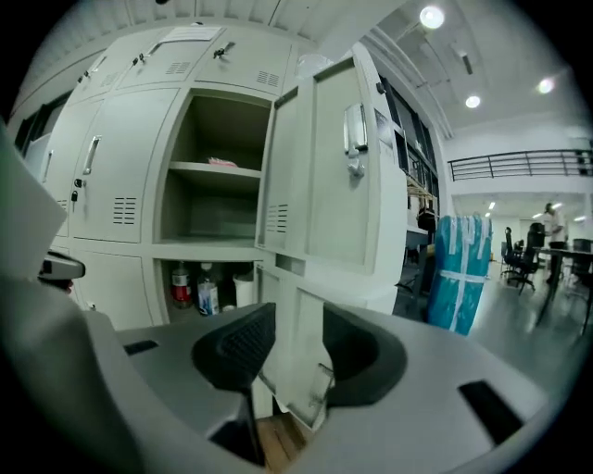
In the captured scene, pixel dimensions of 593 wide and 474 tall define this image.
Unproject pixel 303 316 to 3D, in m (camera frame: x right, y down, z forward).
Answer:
(0.013, 0.145, 0.226)

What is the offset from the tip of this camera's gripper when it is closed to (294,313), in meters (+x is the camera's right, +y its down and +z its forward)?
(0.003, 0.092, 0.129)

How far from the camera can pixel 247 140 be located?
0.531 m

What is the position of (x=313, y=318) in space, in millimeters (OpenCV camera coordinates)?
(29, 139, 209)

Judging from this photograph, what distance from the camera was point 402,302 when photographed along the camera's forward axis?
1077mm

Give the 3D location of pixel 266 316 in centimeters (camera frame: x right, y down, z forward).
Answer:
(-2.1, 5.7, 8.8)

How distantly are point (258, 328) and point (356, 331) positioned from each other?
5.8 cm

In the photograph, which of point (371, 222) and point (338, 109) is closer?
point (371, 222)

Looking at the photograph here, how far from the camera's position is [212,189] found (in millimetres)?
554

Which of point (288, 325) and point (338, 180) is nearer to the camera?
point (338, 180)

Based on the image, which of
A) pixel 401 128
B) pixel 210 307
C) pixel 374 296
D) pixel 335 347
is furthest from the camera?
pixel 401 128

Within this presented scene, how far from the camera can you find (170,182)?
1.042 ft

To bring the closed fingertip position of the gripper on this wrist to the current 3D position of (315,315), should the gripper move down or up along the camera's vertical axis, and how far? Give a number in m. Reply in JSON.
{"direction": "down", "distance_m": 0.079}

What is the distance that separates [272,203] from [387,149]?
1747 millimetres

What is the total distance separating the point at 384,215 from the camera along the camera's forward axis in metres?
0.426

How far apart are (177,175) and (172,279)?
333 millimetres

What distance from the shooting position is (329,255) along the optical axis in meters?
0.206

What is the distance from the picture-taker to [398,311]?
1.043 m

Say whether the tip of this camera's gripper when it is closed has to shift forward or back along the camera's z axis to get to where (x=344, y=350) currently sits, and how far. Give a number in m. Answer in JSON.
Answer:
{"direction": "back", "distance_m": 0.036}

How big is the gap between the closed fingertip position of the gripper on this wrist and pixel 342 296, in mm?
102

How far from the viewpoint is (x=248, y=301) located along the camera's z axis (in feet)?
1.269

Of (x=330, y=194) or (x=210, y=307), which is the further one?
(x=210, y=307)

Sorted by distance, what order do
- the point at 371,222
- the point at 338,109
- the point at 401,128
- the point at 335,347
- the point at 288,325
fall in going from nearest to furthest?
the point at 335,347, the point at 371,222, the point at 338,109, the point at 288,325, the point at 401,128

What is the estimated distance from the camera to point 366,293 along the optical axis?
412mm

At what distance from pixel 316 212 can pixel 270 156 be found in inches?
8.35

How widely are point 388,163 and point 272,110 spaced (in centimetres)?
43.6

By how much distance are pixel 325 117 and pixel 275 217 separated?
0.742 ft
